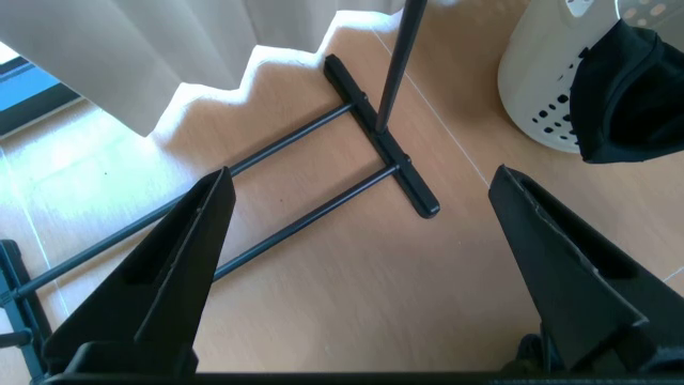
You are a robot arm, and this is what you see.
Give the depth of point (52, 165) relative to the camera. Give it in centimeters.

Maybe 71.7 cm.

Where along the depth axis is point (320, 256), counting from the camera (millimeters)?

Roughly 678 mm from the viewpoint.

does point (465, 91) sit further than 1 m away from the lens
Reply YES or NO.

NO

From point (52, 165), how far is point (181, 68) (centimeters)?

34.7 cm

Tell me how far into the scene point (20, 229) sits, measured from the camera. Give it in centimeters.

Maybe 68.8 cm.

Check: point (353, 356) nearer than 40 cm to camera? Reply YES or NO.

NO

